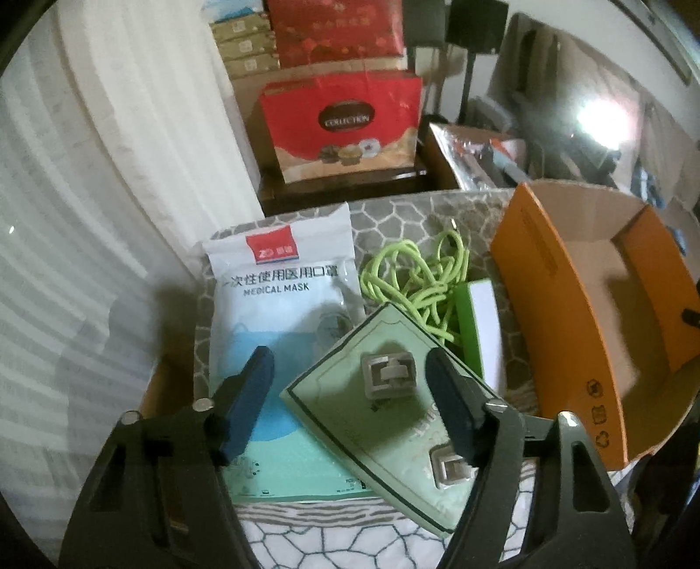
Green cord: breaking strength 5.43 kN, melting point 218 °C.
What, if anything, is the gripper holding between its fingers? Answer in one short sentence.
The gripper seems to be holding nothing, with its fingers open over the things on the table.
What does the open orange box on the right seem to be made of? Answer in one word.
Cardboard
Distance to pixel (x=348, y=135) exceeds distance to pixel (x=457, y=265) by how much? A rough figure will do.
About 32cm
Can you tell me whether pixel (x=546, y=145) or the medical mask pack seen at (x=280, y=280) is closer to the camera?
The medical mask pack seen at (x=280, y=280)
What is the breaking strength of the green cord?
5.43 kN
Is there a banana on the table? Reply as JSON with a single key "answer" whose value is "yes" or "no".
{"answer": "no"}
